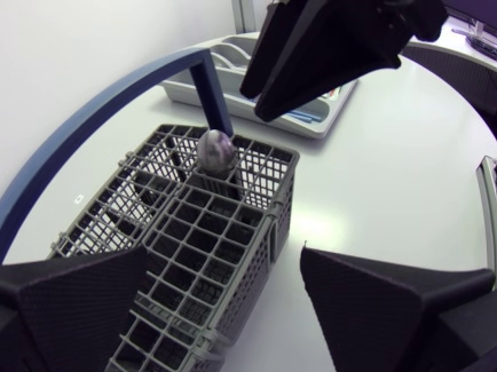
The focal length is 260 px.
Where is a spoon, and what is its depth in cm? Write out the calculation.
Location: (217, 149)
Edges: (217, 129), (217, 173)
Span in pixels = 173 − 129 = 44 px
Physical span ≈ 3.3 cm
Distance = focal length × physical span ÷ span in pixels = 260 × 3.3 ÷ 44 = 19.5 cm
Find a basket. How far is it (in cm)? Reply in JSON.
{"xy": [181, 253], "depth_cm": 17.0}
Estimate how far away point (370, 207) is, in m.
0.293
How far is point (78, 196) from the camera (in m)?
0.389
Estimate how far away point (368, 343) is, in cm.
5.3
